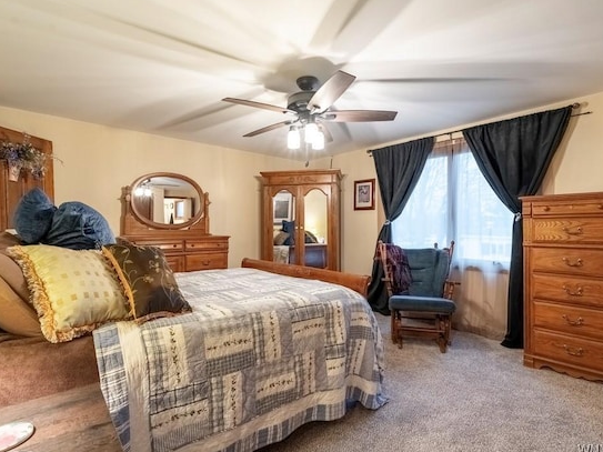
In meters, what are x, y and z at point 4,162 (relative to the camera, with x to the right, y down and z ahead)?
(-2.57, -0.55, 2.63)

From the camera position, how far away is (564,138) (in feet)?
9.97

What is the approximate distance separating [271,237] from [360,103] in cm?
234

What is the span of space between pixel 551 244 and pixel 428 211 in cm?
144

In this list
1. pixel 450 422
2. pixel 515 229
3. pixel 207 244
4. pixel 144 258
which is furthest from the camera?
pixel 207 244

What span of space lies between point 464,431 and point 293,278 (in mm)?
1457

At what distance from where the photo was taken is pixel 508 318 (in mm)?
3227

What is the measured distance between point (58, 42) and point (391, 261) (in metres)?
3.29

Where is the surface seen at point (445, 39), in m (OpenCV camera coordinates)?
(0.85, -1.10, 1.91)

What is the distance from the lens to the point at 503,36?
1.90m

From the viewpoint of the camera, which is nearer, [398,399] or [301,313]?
[301,313]

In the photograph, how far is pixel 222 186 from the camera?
14.9ft

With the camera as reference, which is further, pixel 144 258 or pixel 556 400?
pixel 556 400

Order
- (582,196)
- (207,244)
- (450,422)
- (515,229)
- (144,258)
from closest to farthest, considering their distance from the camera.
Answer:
(144,258), (450,422), (582,196), (515,229), (207,244)

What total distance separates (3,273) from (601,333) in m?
3.61

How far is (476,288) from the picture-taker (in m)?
3.58

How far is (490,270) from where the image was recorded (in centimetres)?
348

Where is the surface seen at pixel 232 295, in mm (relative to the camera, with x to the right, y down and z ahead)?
(-420, 423, 1899)

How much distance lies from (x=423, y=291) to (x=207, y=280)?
2.37 m

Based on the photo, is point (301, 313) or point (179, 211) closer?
point (301, 313)

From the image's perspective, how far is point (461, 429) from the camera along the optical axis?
1.88 metres

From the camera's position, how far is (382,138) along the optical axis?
410 centimetres

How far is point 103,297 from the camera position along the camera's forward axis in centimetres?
135
